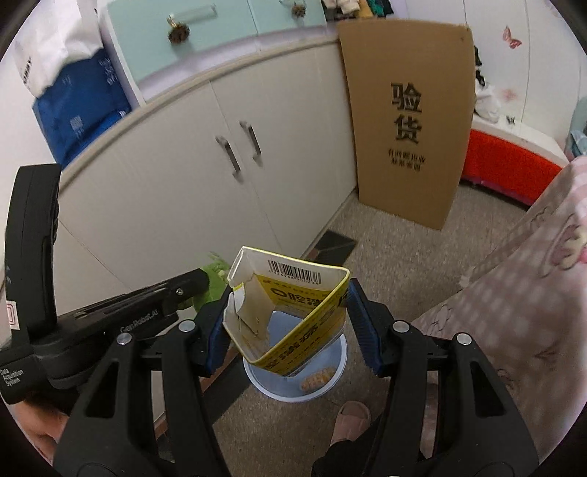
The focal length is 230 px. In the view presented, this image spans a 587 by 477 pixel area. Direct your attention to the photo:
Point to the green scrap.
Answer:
[215, 273]

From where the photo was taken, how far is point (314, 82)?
57.9cm

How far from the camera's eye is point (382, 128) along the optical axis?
72.1cm

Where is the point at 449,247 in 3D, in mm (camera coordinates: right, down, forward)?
(647, 89, 787)

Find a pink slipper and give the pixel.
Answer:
[352,418]

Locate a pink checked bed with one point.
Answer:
(531, 275)

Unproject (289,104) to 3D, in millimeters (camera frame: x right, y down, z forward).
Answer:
(-16, -323, 540)

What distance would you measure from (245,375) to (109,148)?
0.768 m

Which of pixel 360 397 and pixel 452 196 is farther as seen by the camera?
pixel 452 196

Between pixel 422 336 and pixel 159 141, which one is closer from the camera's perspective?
pixel 422 336

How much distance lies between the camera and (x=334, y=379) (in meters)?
0.388

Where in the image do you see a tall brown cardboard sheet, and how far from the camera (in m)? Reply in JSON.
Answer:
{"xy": [410, 121], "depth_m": 0.627}

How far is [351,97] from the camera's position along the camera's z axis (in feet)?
2.291

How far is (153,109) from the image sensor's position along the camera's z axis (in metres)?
0.292

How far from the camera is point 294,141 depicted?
610 mm

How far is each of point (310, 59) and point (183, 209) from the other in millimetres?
536

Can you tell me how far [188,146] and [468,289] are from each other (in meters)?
0.490

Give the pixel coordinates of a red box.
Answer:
(510, 165)

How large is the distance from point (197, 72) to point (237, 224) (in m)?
0.398

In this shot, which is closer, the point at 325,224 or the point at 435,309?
the point at 435,309

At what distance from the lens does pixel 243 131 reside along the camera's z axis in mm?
466

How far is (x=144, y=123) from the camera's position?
0.290 meters
